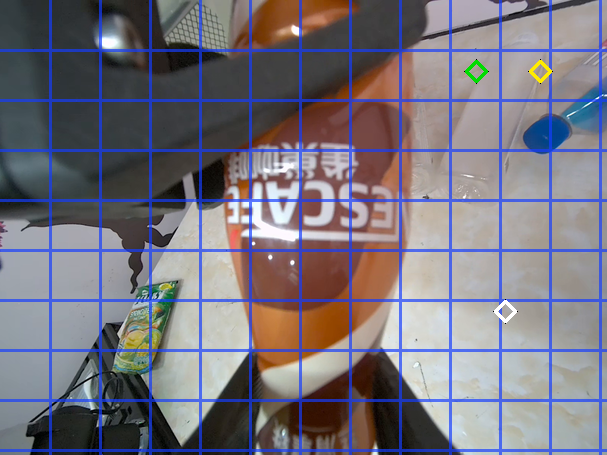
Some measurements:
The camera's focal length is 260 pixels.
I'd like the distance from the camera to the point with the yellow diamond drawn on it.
Approximately 10.2 in.

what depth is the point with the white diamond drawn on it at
Approximately 9.2 in.

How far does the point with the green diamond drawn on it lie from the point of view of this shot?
Approximately 13.8 in.

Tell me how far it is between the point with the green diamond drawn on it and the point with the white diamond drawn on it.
Approximately 12.4 in.

